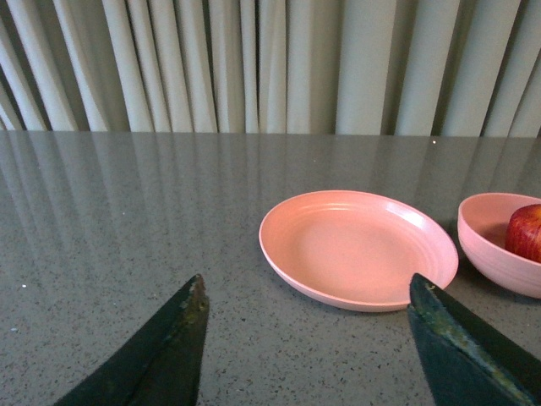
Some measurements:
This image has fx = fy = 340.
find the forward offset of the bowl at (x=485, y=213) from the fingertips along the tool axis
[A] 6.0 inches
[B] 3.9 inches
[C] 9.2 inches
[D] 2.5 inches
[C]

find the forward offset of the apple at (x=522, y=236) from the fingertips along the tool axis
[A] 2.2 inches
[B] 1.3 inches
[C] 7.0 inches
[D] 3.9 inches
[C]

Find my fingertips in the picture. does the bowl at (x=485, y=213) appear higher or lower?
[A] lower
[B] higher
[B]

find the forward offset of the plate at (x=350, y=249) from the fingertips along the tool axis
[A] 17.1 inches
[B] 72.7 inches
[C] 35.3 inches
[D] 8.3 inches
[D]

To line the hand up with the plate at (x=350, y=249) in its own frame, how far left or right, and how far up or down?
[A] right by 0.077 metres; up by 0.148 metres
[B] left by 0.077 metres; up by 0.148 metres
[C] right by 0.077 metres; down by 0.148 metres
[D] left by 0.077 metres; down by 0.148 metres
[C]

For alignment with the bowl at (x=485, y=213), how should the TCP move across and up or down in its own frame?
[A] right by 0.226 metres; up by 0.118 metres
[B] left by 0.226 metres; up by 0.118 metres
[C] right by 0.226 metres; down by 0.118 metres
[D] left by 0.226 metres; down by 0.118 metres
[C]

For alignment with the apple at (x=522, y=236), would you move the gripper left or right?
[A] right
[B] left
[A]

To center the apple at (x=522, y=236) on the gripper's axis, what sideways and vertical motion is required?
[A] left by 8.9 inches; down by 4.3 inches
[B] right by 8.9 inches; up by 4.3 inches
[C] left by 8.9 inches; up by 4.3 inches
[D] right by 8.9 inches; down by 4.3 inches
[D]

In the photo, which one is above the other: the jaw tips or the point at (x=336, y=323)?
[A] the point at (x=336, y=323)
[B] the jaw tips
[B]

